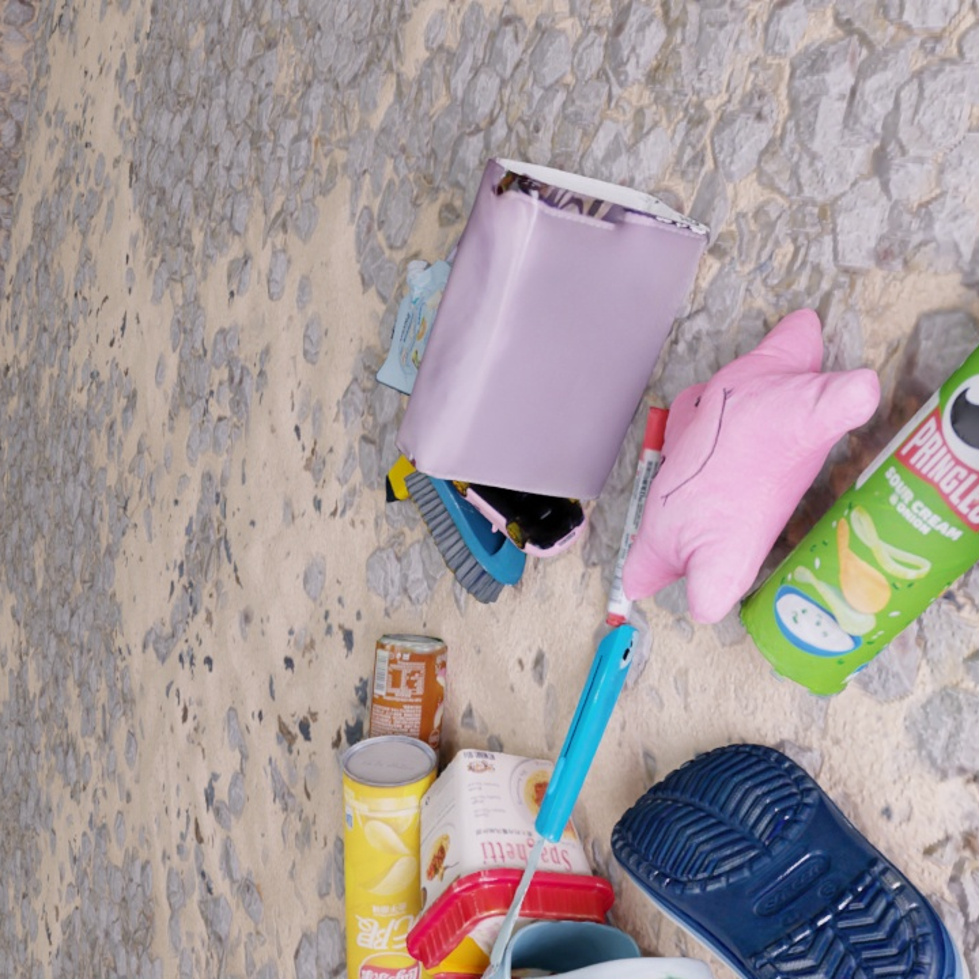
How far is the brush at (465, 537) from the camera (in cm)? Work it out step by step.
Opposite edges: (406, 476), (516, 584)
Real span across the view: about 11.5 cm
Span in the image = sqrt((516 - 406)^2 + (584 - 476)^2) = 154 px
Focal length: about 1250 px
Distance from the camera = focal length * real span / span in the image = 1250 * 11.5 / 154 = 93.3 cm
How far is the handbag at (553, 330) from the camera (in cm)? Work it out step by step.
Opposite edges: (598, 179), (497, 487)
Real span across the view: about 20.8 cm
Span in the image = sqrt((598 - 497)^2 + (487 - 179)^2) = 324 px
Distance from the camera = focal length * real span / span in the image = 1250 * 20.8 / 324 = 80.2 cm
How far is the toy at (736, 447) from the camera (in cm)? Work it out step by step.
Opposite edges: (820, 320), (626, 594)
Real span across the view: about 18.8 cm
Span in the image = sqrt((820 - 626)^2 + (594 - 320)^2) = 336 px
Distance from the camera = focal length * real span / span in the image = 1250 * 18.8 / 336 = 69.9 cm
